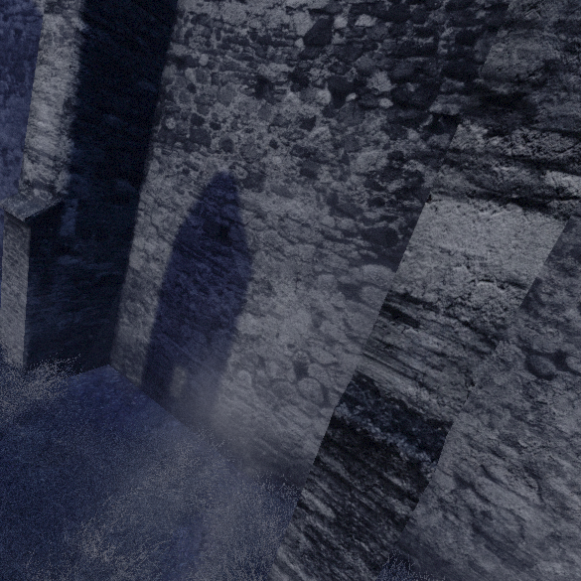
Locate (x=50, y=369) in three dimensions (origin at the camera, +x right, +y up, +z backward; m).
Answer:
(-3.19, -1.05, -4.38)

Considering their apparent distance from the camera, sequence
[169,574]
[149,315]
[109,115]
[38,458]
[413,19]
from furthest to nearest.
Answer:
[149,315] > [109,115] > [38,458] > [169,574] > [413,19]

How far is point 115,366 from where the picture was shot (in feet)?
16.6

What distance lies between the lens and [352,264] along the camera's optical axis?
3.04 metres

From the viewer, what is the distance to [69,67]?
3159 millimetres

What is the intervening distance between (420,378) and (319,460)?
0.83 meters

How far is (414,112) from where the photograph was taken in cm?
261

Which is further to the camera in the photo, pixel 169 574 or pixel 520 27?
pixel 169 574

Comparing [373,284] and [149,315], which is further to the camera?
[149,315]

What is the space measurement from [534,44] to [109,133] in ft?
13.3

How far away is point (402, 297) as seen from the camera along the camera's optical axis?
1.81m

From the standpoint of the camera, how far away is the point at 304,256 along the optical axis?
328cm

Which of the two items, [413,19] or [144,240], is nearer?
[413,19]

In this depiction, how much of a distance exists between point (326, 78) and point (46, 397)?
4733 mm

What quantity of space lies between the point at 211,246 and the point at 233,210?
550mm

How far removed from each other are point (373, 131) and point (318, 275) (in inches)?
56.1

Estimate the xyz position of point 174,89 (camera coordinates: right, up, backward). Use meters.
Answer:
(-1.41, 2.44, -3.84)

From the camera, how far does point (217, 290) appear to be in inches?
153

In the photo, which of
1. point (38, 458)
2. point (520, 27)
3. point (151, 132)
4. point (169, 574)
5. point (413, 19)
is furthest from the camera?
point (151, 132)

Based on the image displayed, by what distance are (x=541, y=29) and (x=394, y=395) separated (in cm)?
196

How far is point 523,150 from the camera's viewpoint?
1452mm

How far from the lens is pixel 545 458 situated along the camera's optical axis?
2480 millimetres

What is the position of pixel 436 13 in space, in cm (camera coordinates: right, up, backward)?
(117, 222, -244)
